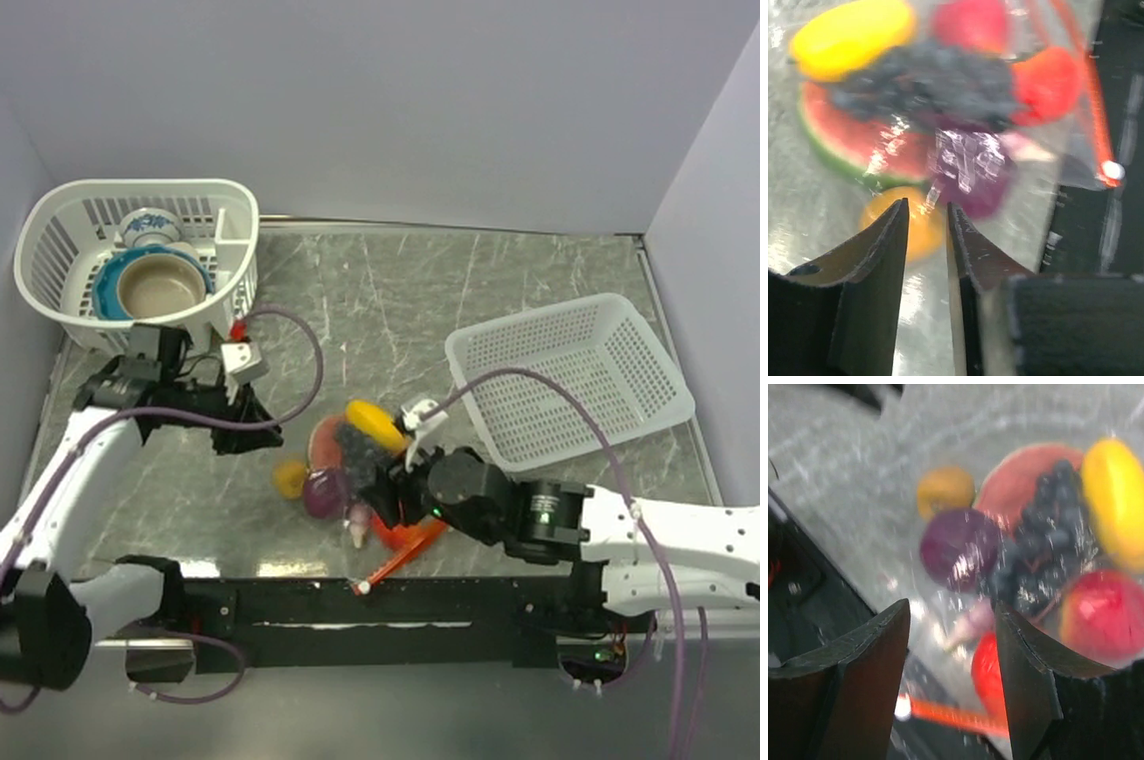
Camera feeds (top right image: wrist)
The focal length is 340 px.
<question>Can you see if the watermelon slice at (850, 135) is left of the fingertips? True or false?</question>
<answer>True.</answer>
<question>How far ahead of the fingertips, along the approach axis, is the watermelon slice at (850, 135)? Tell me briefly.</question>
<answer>Around 11.0 centimeters forward.</answer>
